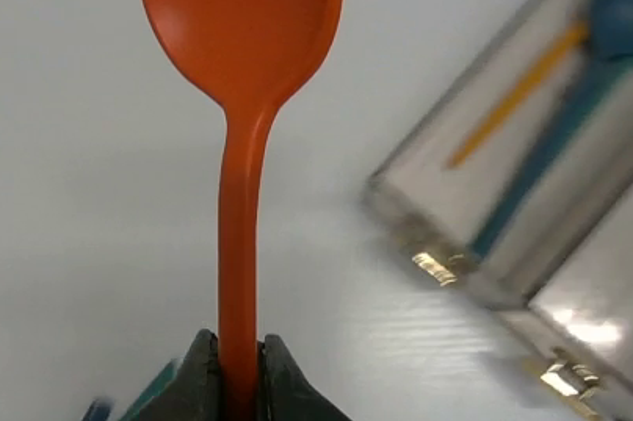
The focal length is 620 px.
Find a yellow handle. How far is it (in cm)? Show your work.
Location: (575, 35)
Endpoints: (447, 167), (585, 24)
Size in the image = √((585 − 447)² + (167 − 24)²) = 199 px
True size ≈ 10.0 cm
Distance = focal length × true size / size in the image = 620 × 10.0 / 199 = 31.2 cm
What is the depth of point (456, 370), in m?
0.300
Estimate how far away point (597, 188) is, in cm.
30.0
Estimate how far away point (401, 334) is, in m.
0.304
